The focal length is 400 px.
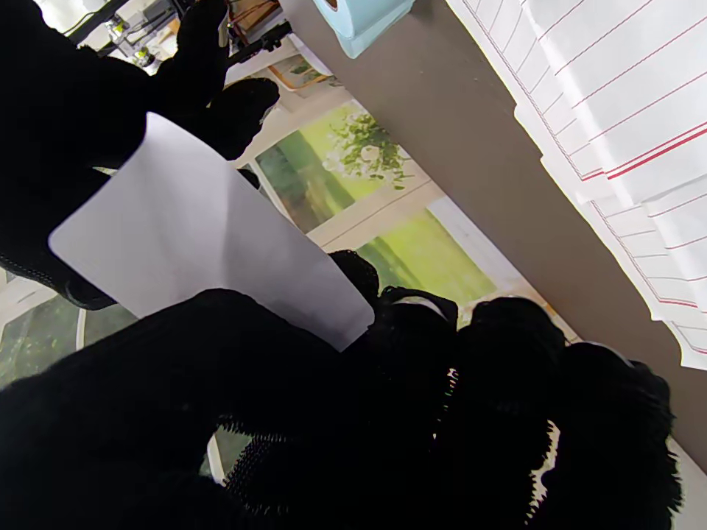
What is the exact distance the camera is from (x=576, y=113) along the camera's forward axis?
0.578 feet

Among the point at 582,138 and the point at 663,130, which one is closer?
the point at 663,130

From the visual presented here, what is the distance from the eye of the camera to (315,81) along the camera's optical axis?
0.86 m

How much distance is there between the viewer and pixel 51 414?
0.167 feet

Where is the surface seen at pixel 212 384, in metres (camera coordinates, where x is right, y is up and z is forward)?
(-0.023, -0.020, 0.065)

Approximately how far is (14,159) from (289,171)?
1.997ft

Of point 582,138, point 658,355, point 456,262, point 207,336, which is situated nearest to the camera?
point 207,336

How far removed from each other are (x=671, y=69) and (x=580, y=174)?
11.7cm

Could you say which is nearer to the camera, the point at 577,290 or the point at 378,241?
the point at 577,290

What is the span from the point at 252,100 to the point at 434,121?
1.077 ft

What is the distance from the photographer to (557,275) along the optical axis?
1.328ft

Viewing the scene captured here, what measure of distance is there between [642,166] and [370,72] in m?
0.47

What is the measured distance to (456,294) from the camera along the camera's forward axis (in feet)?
1.68

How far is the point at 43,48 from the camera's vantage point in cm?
13.3

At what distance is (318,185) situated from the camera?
26.86 inches

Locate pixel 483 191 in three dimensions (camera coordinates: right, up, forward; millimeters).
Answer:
(144, 81, 453)

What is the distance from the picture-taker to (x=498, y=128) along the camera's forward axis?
338 millimetres
